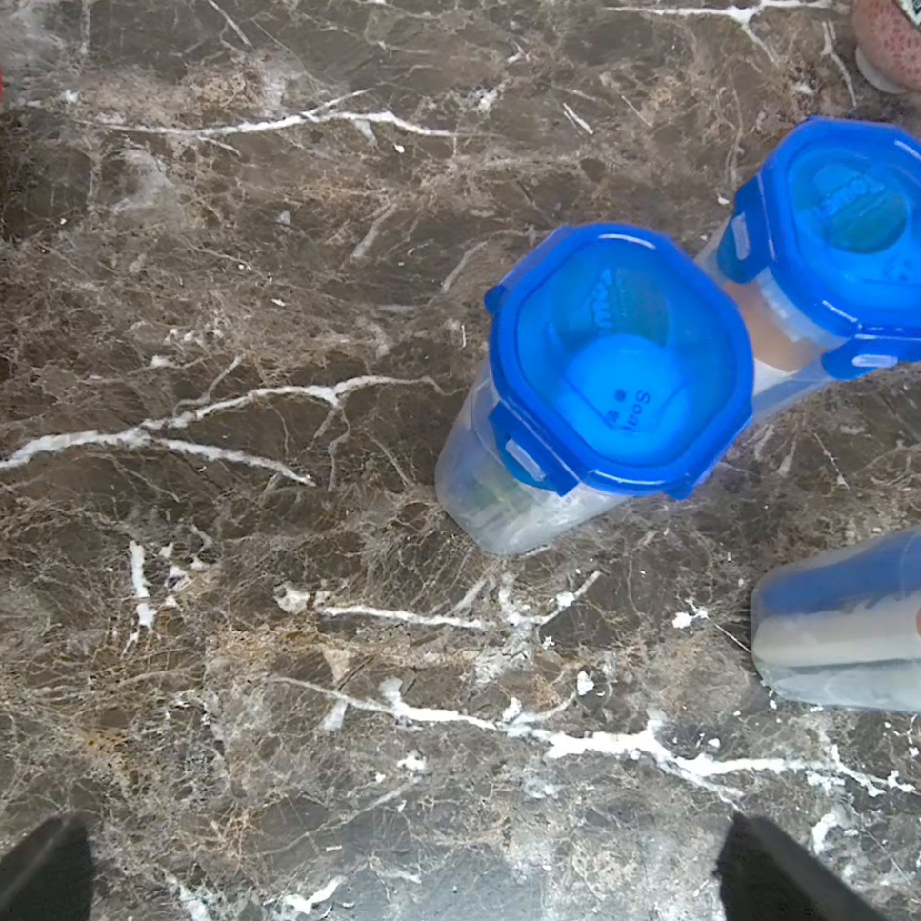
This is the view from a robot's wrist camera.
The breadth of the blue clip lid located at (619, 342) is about 8.6 cm.
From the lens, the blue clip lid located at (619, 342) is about 19.8 cm away.
